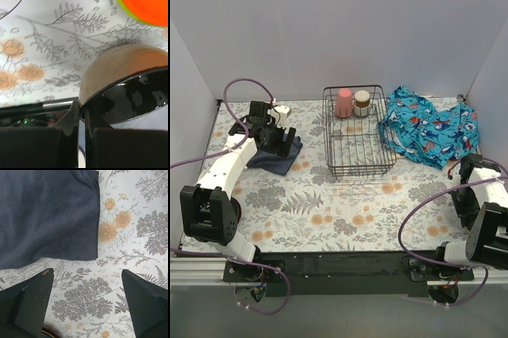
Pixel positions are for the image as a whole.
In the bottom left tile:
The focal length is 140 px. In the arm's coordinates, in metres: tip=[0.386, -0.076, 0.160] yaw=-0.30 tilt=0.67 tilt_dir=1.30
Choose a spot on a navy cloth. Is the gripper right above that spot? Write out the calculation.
Navy cloth: pixel (35, 215)
Where the gripper would land: (89, 251)
Gap right in the image ≈ -0.105 m
Gap up in the image ≈ 0.067 m
Image right, in the arm's axes = (cos(yaw), sin(yaw)) = (cos(-0.30), sin(-0.30)) = (0.955, -0.296)
Image up, in the arm's axes = (-sin(yaw), cos(yaw)) = (0.296, 0.955)
Move = gap right * image right + gap up * image up = -0.105 * (0.955, -0.296) + 0.067 * (0.296, 0.955) = (-0.080, 0.095) m
Target = tip + move = (0.386, -0.076) + (-0.080, 0.095) = (0.306, 0.019) m
Distance to move = sqrt((-0.080)^2 + 0.095^2) = 0.124 m
Lined up (within 0.02 m)? 0.124 >= 0.02, so no
